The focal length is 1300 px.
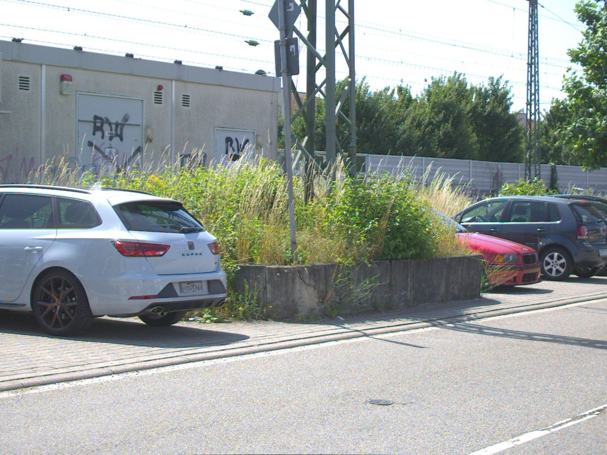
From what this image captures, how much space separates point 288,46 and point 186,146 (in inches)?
313

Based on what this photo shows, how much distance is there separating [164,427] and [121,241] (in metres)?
4.34

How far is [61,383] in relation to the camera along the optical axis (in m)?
9.82

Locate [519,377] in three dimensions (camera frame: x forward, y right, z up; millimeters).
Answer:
(11276, 1866, -1287)

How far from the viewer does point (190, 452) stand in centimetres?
770

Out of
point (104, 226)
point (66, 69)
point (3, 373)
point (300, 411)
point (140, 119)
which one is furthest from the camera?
point (140, 119)

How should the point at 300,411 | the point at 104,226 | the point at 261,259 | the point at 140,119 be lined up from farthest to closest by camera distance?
the point at 140,119, the point at 261,259, the point at 104,226, the point at 300,411

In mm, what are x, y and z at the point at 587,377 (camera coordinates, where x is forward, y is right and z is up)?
(11434, 2483, -1305)

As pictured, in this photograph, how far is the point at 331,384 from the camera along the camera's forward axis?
34.9 ft

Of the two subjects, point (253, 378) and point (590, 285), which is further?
point (590, 285)

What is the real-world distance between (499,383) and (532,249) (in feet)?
31.0

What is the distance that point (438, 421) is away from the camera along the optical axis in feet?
29.4

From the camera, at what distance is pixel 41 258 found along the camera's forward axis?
12621 mm

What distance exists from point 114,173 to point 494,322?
7576mm

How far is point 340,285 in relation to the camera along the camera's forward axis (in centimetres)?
1466

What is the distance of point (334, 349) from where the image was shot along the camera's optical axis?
12903 mm

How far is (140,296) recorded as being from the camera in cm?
1209

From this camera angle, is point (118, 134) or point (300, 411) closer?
point (300, 411)

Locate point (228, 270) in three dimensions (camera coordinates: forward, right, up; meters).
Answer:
(13.13, -0.75, -0.44)

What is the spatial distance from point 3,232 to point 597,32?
2461 centimetres

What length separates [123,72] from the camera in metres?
21.1

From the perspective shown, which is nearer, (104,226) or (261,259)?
(104,226)

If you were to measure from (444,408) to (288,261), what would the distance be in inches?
213
